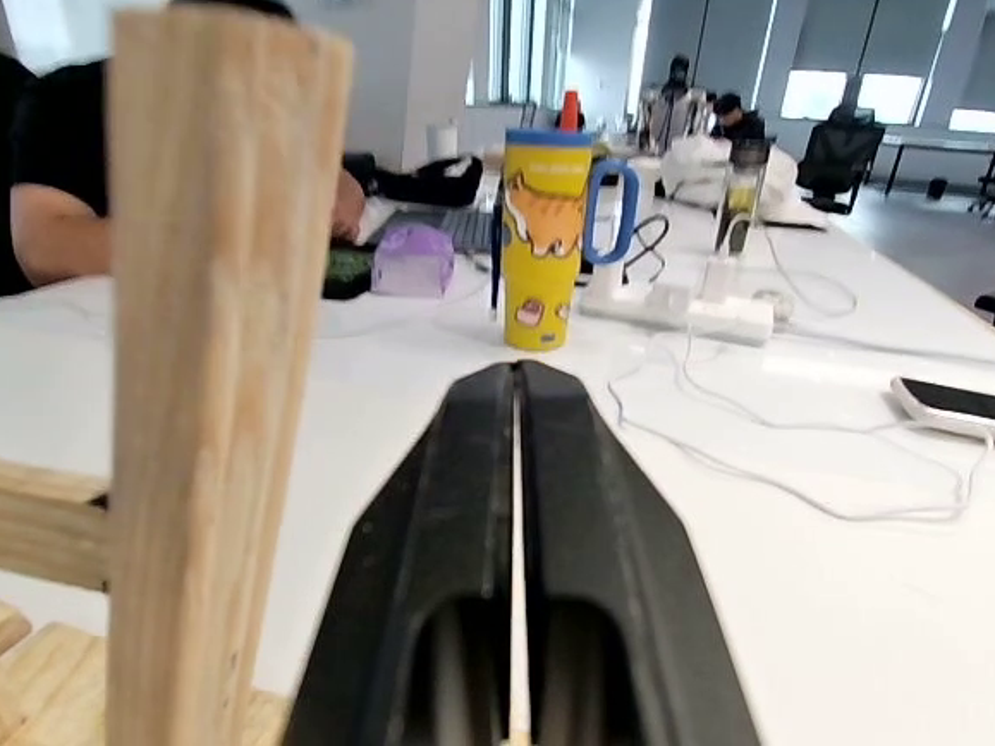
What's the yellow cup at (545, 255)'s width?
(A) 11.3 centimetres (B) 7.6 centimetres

B

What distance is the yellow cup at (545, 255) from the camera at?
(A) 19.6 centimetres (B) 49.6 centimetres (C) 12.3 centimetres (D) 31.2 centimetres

B

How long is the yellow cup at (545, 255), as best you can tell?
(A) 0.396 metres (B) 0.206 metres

B

